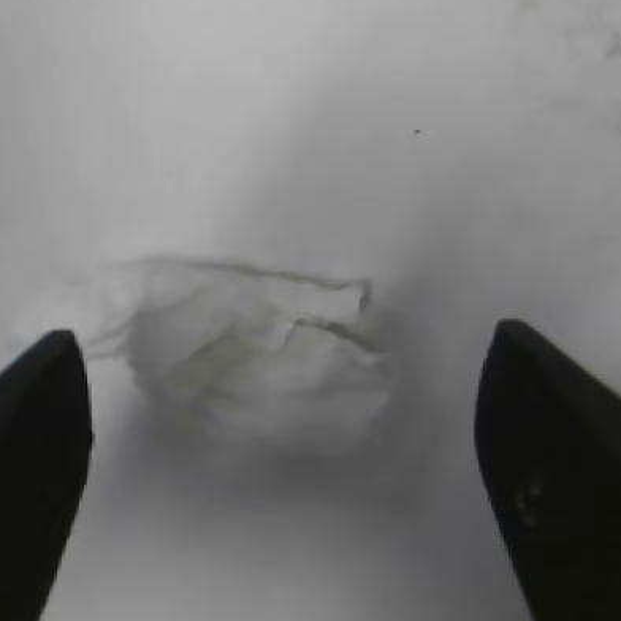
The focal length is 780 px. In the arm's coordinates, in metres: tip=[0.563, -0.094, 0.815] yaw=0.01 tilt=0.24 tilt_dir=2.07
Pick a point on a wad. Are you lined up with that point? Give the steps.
Wad: pixel (243, 358)
Where the gripper would land: (299, 330)
Error right in the picture ≈ -0.011 m
Error up in the picture ≈ -0.008 m
Picture right, in the arm's axes = (cos(yaw), sin(yaw)) = (cos(0.01), sin(0.01)) = (1.000, 0.010)
Picture up, in the arm's axes = (-sin(yaw), cos(yaw)) = (-0.010, 1.000)
Move = error right × picture right + error up × picture up = -0.011 × (1.000, 0.010) + (-0.008) × (-0.010, 1.000) = (-0.011, -0.008) m
New position = tip + move = (0.563, -0.094) + (-0.011, -0.008) = (0.552, -0.102) m
Length of the move = √((-0.011)² + (-0.008)²) = 0.014 m
Lined up (within 0.02 m)? 0.014 < 0.02, so yes
